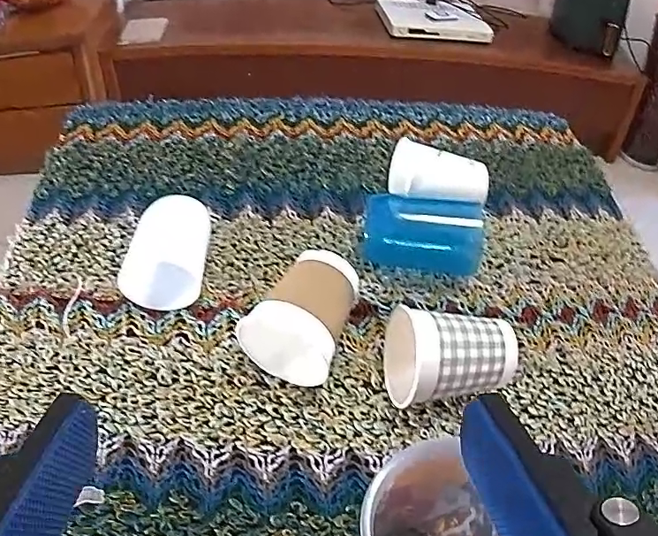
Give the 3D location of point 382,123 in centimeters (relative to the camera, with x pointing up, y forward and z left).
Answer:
(17.6, 64.7, -6.8)

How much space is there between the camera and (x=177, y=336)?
16.77 inches

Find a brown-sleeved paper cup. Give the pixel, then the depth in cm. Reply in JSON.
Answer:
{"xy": [299, 313], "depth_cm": 36.5}

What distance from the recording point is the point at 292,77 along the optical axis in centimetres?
147.8

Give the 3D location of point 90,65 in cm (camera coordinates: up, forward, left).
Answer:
(55.3, 129.6, 63.8)

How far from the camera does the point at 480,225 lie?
1.474 feet

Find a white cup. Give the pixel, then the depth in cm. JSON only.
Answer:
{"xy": [439, 172], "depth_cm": 49.9}

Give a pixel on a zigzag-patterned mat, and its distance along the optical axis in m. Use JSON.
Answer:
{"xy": [238, 515], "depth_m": 0.335}

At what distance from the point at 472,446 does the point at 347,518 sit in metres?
0.266

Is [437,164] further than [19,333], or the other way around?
[437,164]

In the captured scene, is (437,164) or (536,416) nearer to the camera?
(536,416)

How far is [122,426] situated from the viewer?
0.368 m

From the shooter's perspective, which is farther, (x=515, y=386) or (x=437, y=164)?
(x=437, y=164)

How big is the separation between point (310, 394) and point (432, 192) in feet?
0.722

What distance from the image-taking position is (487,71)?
4.932 ft

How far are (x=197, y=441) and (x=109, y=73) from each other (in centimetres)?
133.5

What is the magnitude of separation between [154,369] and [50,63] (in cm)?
120.5

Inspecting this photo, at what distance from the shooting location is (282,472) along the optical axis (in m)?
0.360

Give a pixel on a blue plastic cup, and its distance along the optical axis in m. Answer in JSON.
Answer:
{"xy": [423, 232], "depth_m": 0.455}

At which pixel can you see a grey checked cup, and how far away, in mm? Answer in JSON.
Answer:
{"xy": [450, 356], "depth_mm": 362}

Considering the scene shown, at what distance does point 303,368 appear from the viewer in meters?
0.384

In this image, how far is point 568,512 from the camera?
7.5cm

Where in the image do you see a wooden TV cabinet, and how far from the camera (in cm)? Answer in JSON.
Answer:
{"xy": [361, 55], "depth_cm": 143.9}
